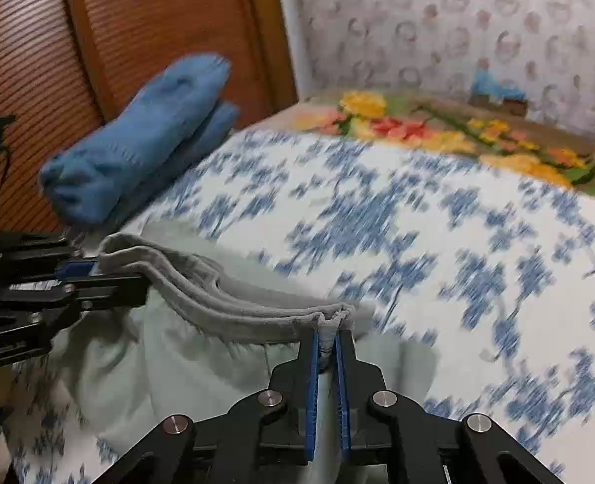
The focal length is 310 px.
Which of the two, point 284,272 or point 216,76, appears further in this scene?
point 216,76

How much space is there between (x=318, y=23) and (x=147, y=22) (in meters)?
1.309

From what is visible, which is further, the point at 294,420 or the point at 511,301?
the point at 511,301

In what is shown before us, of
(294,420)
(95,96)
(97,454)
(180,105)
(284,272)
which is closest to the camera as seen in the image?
(294,420)

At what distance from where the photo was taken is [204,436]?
2.63 inches

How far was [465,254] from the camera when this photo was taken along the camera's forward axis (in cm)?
18.8

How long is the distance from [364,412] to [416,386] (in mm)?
61

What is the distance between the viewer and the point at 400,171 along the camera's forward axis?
27.1cm

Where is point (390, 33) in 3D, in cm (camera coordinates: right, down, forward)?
(52.4, -124.8, 153.0)

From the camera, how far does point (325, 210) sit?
25.1cm

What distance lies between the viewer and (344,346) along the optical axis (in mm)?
112

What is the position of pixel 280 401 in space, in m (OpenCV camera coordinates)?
(-0.005, 0.042, 0.077)

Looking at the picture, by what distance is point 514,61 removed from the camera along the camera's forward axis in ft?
4.140

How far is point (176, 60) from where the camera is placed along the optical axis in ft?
2.898

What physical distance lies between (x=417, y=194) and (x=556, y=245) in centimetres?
11.9

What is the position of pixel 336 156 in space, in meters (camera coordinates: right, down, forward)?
(0.039, -0.087, 0.313)

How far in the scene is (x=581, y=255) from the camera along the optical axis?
16.1cm

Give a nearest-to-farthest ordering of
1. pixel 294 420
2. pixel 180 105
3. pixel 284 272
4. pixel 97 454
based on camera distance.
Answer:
1. pixel 294 420
2. pixel 97 454
3. pixel 284 272
4. pixel 180 105

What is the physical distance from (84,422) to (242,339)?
0.109m

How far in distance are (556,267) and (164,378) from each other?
0.249 m

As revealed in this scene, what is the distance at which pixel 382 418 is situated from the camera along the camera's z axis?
0.073m

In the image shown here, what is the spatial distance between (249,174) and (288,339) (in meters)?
0.216

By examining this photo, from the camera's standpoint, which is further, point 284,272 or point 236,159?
point 236,159
